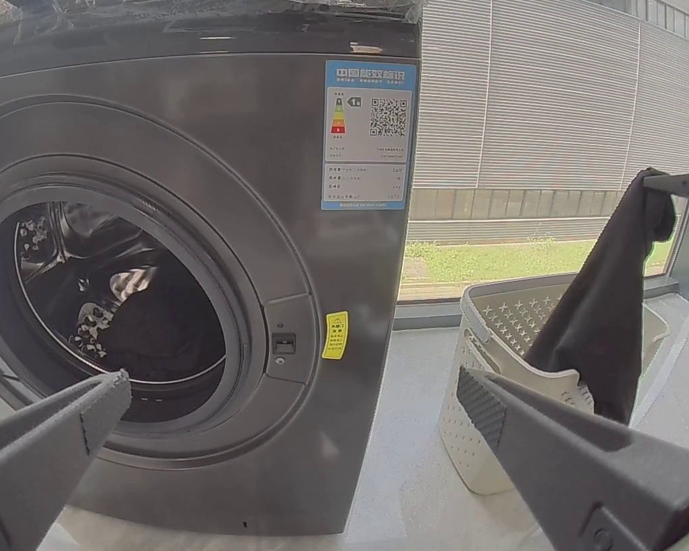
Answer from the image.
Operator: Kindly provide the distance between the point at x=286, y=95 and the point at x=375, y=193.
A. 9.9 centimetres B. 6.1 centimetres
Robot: A
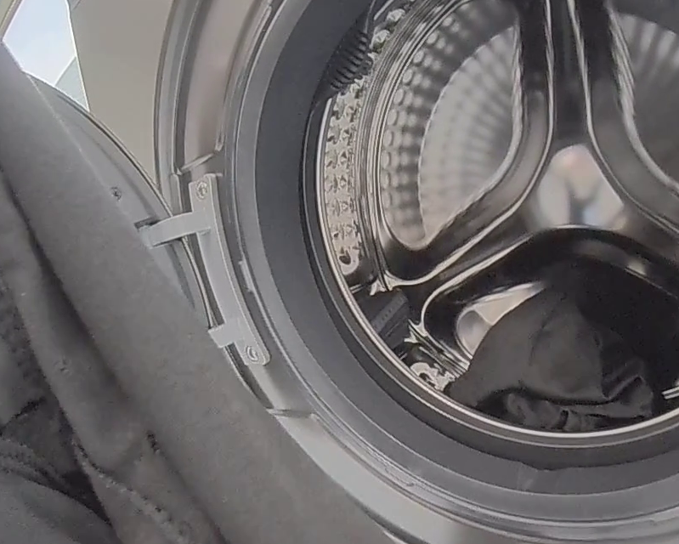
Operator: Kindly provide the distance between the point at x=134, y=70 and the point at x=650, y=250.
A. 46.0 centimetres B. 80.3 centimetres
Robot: A
